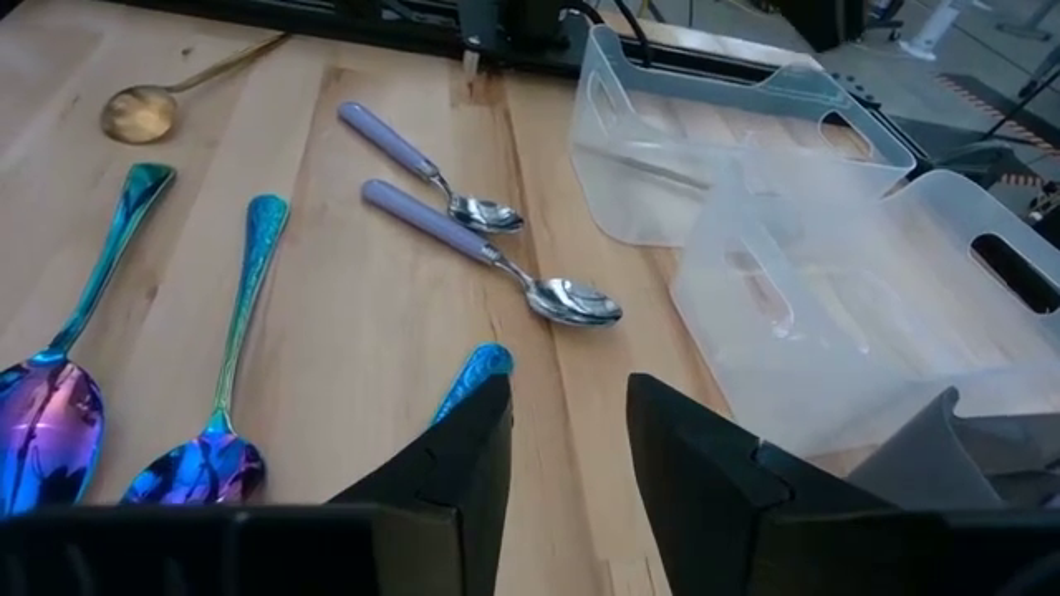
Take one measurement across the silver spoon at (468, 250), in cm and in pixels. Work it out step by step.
Real size ~ 15.8 cm
Edge pixels: (362, 196), (610, 324)
Size in pixels = sqrt((610 - 362)**2 + (324 - 196)**2) = 279 px
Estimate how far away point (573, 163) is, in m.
0.383
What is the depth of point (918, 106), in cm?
305.5
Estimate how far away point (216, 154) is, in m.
0.305
